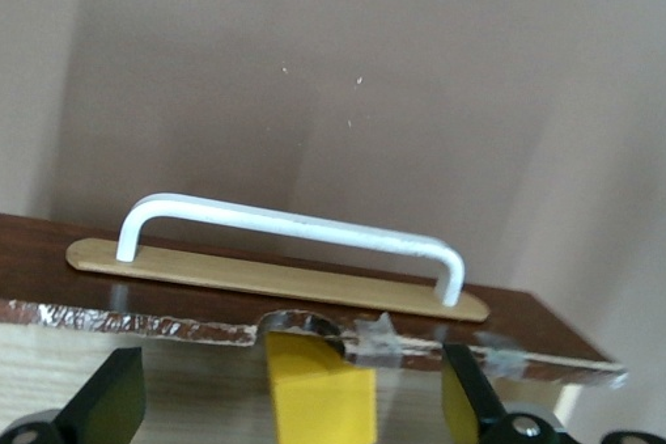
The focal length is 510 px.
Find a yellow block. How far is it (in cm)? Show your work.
Location: (322, 396)
Opposite edges: (272, 397), (374, 386)
Span in pixels = sqrt((374 - 272)^2 + (397 - 386)^2) = 103 px
Real span: about 4.8 cm
Distance = focal length * real span / span in pixels = 510 * 4.8 / 103 = 23.8 cm
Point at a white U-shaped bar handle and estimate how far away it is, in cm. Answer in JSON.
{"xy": [160, 206], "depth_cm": 21.7}
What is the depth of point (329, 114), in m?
0.372
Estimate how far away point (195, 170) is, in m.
0.366
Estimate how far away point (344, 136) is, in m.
0.380
